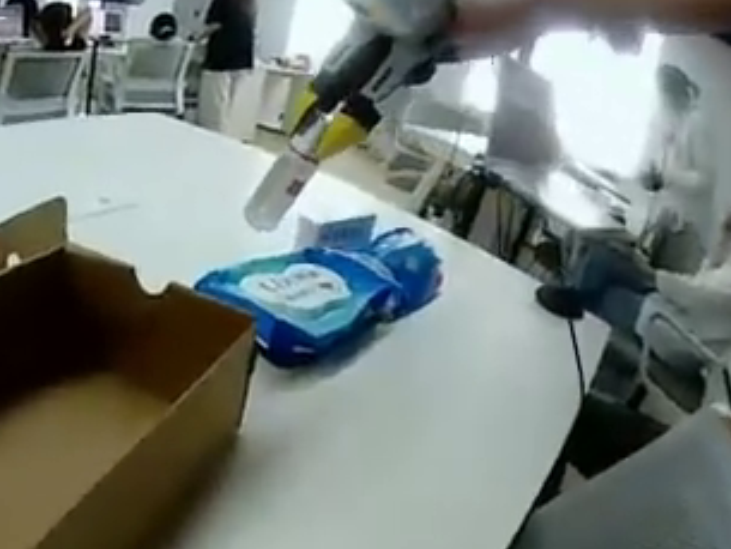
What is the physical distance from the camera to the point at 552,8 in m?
0.376

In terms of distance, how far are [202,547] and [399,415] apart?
7.63 inches

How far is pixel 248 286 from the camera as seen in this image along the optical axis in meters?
0.424

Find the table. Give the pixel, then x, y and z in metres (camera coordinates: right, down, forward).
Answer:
[363, 473], at (0.001, 0.132, 0.320)

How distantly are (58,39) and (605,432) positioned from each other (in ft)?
8.409

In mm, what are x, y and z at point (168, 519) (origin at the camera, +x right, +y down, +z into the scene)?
(-105, 134, 239)

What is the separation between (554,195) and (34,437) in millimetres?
1036

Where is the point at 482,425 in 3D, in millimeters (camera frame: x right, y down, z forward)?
(102, 123, 407)

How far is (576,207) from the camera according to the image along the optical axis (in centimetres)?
101.3

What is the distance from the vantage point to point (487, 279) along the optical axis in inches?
28.51

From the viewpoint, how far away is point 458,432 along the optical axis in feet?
1.276

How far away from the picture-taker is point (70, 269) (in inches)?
11.82

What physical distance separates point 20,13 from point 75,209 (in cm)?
289.1

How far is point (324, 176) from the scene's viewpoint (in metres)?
0.970

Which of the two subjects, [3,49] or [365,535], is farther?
[3,49]

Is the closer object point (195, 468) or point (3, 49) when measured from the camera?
point (195, 468)

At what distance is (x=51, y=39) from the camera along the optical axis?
1.853 metres

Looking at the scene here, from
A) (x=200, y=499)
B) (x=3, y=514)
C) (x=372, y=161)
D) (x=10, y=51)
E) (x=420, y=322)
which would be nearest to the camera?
(x=3, y=514)
